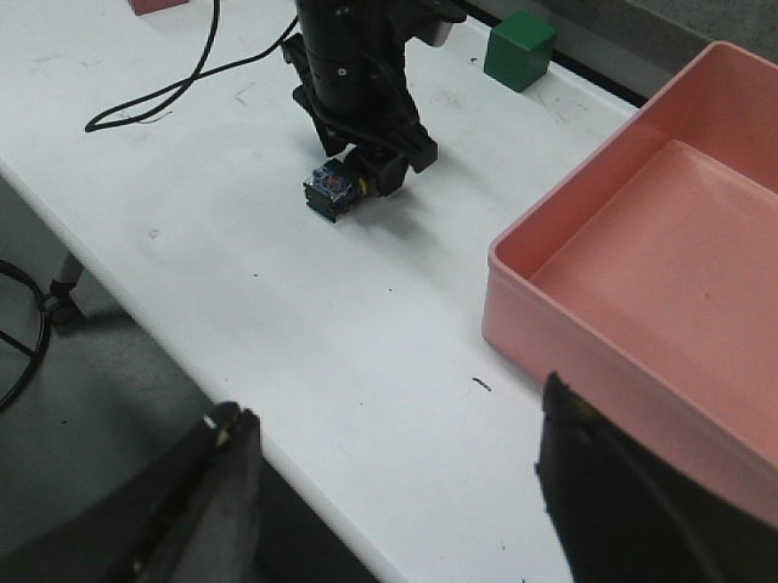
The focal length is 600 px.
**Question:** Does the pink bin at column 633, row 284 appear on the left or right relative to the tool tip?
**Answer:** Easy: right.

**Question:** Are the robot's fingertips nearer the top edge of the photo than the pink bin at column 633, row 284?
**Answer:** No.

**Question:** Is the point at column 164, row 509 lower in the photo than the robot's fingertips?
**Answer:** Yes.

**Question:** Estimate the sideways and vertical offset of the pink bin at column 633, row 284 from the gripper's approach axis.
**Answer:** Shift 19.0 centimeters right and 10.1 centimeters down.

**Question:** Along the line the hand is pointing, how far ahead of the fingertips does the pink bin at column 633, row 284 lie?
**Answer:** Close to 34.6 centimeters.

